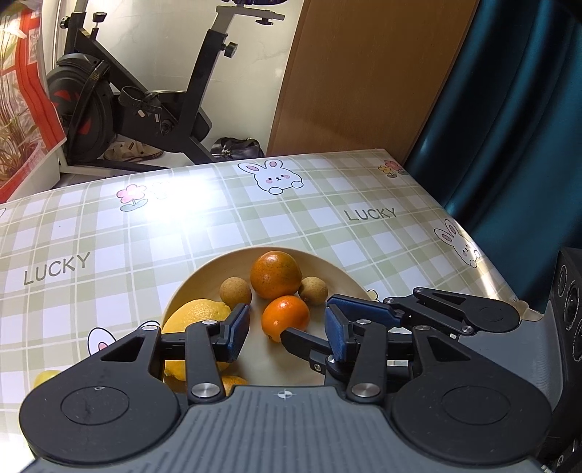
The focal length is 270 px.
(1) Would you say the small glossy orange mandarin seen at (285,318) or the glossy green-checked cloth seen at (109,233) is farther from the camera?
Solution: glossy green-checked cloth
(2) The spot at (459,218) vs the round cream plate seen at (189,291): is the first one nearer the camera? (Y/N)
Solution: N
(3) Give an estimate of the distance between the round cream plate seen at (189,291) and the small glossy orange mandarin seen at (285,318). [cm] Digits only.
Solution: 8.4
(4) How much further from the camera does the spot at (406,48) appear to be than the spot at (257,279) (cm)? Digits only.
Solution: 14.3
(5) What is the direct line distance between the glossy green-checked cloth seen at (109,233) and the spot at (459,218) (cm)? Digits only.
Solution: 61.9
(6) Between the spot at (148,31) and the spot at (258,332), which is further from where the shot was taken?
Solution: spot at (148,31)
